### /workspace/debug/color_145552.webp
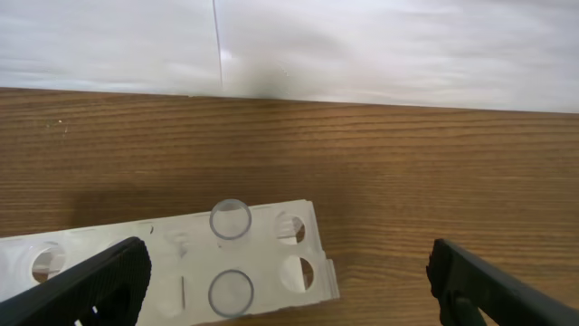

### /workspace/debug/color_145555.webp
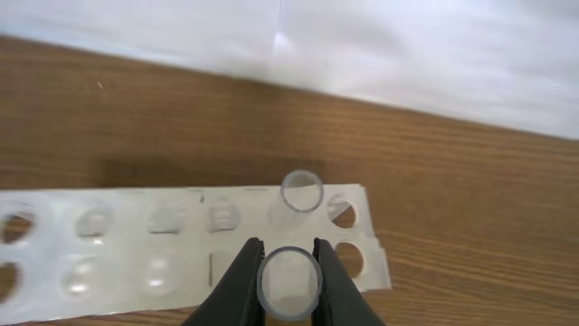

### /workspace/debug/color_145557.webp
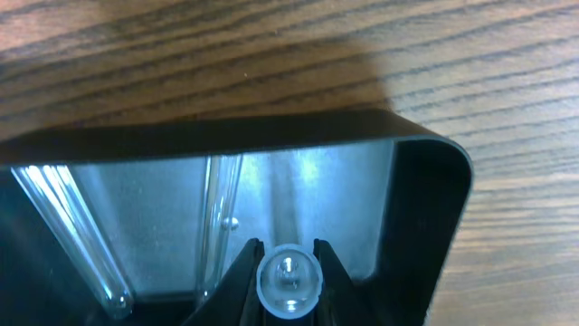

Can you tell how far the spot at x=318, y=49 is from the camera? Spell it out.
eleven centimetres

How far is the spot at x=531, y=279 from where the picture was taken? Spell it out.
twenty centimetres

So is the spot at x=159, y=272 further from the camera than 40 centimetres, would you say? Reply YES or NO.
NO

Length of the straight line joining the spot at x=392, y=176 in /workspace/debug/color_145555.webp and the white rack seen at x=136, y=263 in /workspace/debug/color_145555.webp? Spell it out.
twenty-two centimetres

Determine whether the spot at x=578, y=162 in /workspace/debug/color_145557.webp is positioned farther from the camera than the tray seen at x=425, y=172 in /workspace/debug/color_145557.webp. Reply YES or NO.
YES

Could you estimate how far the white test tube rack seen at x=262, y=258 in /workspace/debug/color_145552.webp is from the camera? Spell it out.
sixteen centimetres

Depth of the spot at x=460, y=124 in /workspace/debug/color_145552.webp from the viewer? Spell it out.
thirty-three centimetres

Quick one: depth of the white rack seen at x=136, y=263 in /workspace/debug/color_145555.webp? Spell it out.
fourteen centimetres

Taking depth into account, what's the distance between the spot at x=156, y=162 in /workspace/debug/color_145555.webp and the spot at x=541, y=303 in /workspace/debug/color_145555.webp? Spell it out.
thirty-four centimetres

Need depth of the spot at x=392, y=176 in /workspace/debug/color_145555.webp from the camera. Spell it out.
twenty-eight centimetres

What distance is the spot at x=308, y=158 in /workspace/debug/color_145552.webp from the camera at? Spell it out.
twenty-nine centimetres

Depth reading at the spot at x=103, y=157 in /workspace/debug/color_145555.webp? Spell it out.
twenty-four centimetres

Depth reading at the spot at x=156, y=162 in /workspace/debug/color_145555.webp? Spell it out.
twenty-four centimetres

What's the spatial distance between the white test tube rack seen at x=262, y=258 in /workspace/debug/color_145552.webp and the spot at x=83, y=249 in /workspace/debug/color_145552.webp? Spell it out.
nine centimetres

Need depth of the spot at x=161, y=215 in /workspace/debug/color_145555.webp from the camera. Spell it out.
fourteen centimetres

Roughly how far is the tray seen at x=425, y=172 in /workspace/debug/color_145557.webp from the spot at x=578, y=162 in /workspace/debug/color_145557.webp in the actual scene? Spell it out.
ten centimetres

